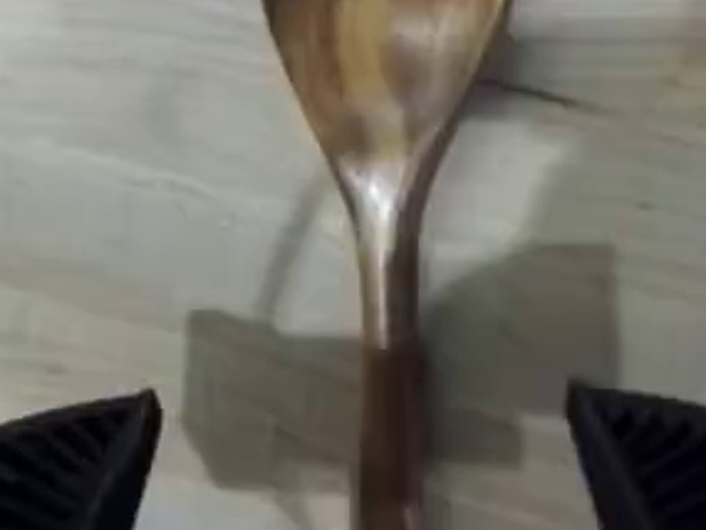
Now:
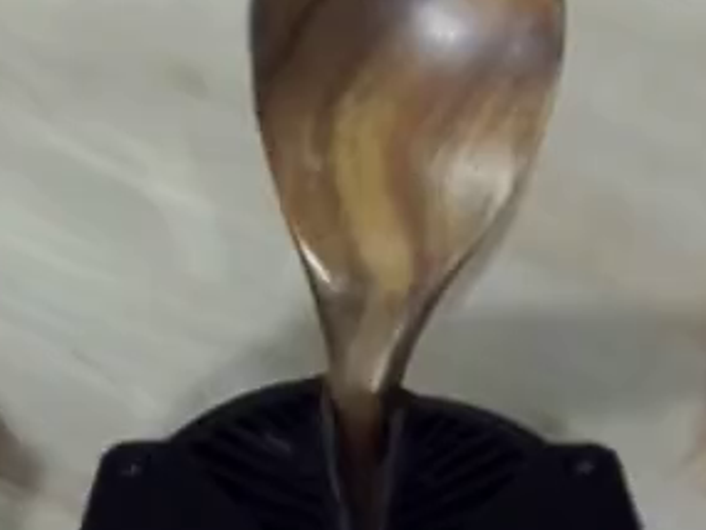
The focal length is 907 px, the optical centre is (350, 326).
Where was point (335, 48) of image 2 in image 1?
moved
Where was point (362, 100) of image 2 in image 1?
moved
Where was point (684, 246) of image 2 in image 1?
out of view
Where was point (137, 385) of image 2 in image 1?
[30, 133]
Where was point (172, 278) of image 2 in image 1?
[35, 5]
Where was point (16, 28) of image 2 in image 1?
out of view
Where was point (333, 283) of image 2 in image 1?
moved
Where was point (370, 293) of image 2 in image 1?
moved
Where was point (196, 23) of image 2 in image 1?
out of view
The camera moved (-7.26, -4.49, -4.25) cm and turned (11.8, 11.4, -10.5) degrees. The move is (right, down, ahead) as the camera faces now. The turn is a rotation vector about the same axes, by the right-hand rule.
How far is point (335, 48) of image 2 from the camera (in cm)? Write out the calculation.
Match in image 1: it moved, so can't triangulate
Depth ≈ 18.0 cm
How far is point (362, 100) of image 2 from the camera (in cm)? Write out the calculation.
Match in image 1: it moved, so can't triangulate
Depth ≈ 18.0 cm
